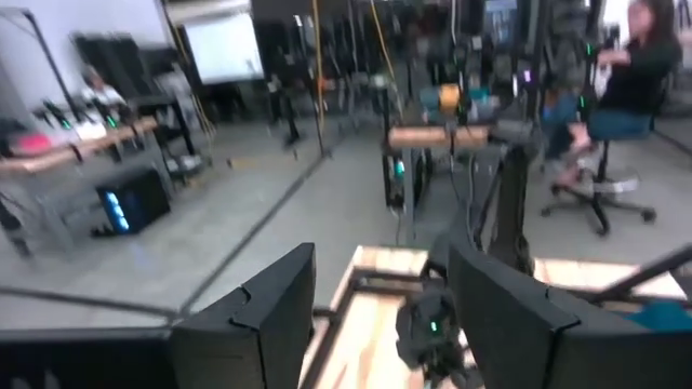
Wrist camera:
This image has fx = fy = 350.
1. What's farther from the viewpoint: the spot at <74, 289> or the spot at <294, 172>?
the spot at <294, 172>
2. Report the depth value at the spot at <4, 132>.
approximately 260 cm
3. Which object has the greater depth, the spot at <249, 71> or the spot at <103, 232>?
the spot at <249, 71>
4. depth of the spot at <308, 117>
approximately 551 cm
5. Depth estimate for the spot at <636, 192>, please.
approximately 275 cm
